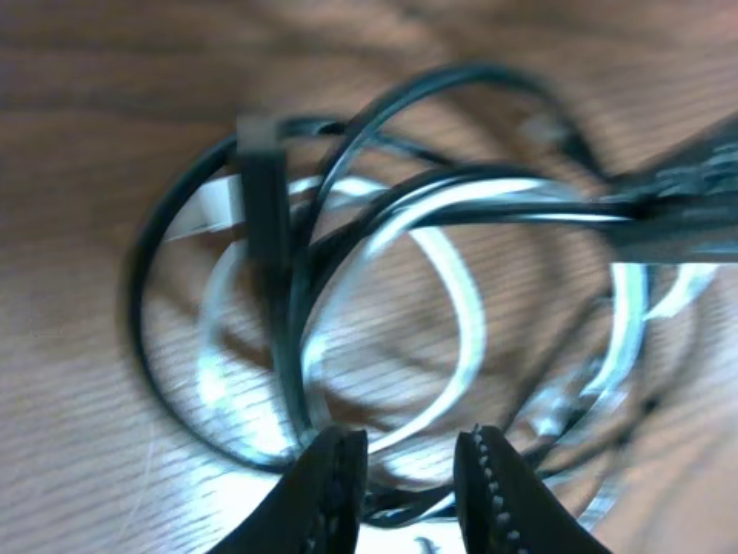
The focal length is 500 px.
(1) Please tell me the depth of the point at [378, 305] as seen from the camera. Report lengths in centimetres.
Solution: Judging by eye, the point at [378, 305] is 17.0 centimeters from the camera.
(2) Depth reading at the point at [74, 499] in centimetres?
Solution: The point at [74, 499] lies at roughly 14.8 centimeters from the camera.
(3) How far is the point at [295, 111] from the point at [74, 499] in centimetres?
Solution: The real-world distance between the point at [295, 111] and the point at [74, 499] is approximately 12.9 centimeters.
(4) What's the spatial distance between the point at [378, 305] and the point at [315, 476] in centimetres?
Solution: A straight line from the point at [378, 305] to the point at [315, 476] would be 9.9 centimeters long.
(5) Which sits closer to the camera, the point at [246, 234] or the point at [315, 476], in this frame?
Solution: In the comparison between the point at [246, 234] and the point at [315, 476], the closer to the camera is the point at [315, 476].
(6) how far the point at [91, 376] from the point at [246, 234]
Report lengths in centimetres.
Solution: The distance separating the point at [91, 376] and the point at [246, 234] is roughly 5.8 centimeters.
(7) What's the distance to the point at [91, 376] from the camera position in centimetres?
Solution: Seen from the camera, the point at [91, 376] lies at a depth of 14.6 centimeters.
